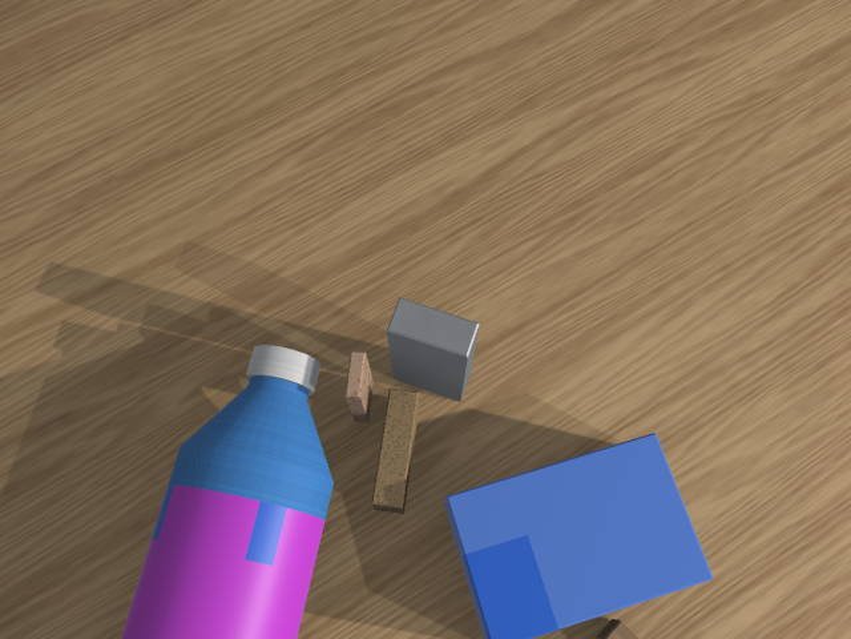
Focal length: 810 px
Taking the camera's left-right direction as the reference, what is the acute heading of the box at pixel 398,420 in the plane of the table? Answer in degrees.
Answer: 82 deg.
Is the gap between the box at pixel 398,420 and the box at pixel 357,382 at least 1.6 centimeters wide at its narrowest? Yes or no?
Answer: No.
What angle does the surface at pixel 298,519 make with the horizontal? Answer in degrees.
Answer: 52 deg.
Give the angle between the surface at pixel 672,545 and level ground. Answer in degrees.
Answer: 0 deg.
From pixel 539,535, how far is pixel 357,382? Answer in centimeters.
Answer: 9.6 centimeters.
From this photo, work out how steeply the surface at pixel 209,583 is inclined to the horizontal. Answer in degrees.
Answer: 4 deg.
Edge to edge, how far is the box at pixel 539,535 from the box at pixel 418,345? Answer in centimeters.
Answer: 4.4 centimeters.
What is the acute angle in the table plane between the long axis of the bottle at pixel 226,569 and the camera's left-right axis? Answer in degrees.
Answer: 78 deg.
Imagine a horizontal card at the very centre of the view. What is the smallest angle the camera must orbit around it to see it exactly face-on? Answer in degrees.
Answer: 19 deg.
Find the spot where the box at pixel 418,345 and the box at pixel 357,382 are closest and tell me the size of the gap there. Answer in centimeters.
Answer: 1.0 centimeters.
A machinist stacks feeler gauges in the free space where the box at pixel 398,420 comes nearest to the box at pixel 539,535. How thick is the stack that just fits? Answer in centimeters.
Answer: 1.7 centimeters.
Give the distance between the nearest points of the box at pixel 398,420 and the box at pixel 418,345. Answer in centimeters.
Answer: 0.7 centimeters.
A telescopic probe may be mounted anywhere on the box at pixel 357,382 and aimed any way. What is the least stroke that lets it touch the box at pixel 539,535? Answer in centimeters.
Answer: 5.2 centimeters.
